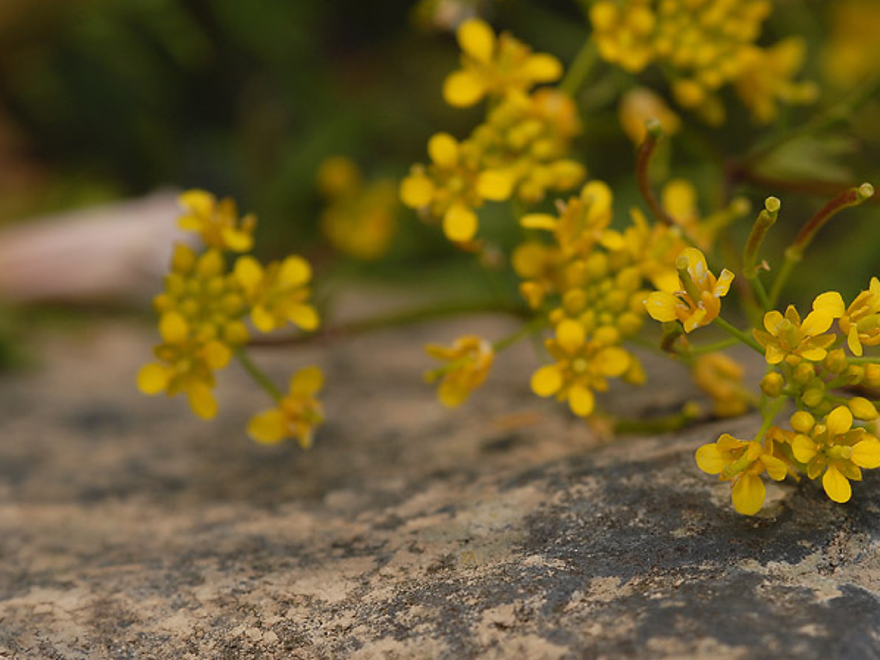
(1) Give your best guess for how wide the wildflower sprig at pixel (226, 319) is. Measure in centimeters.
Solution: Just about 2.3 centimeters.
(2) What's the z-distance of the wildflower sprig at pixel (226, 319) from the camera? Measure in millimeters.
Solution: I'd say 174 millimeters.
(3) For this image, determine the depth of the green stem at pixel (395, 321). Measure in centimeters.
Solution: About 19.5 centimeters from the camera.
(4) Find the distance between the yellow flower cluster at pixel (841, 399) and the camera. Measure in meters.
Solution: Estimated at 0.152 meters.
